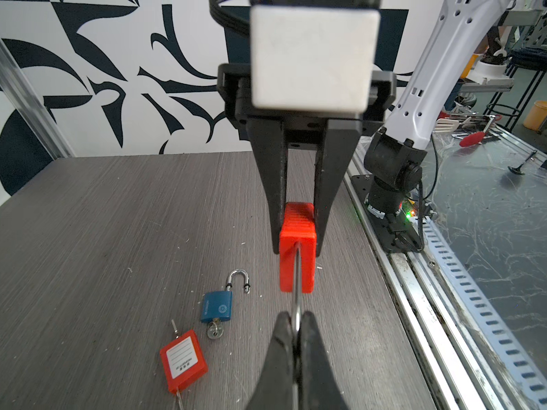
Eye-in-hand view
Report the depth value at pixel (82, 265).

40.0 centimeters

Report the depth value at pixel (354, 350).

28.8 centimeters

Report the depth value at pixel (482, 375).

25.6 centimeters

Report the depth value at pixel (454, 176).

51.1 centimeters

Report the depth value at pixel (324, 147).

12.4 centimeters

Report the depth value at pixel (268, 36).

5.9 centimeters

